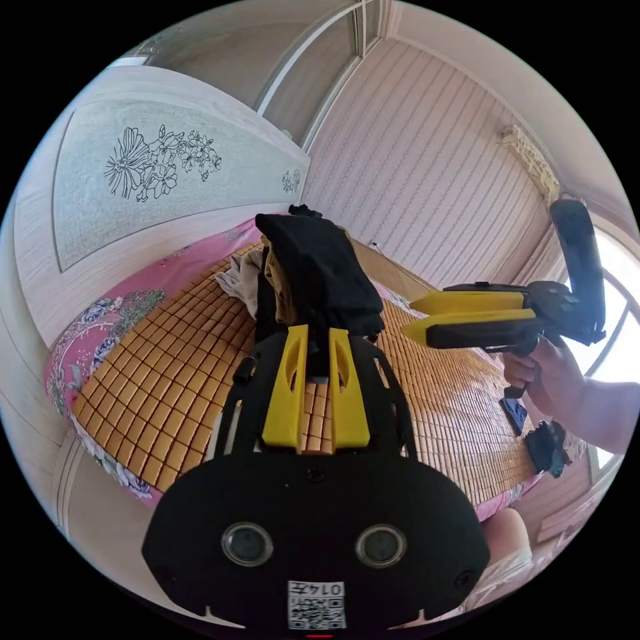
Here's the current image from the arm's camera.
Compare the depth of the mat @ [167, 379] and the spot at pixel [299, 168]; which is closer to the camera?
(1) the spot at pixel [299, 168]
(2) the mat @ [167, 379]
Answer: 2
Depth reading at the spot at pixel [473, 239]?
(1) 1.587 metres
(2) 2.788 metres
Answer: 1
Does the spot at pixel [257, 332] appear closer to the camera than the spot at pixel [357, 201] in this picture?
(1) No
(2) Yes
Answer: 2
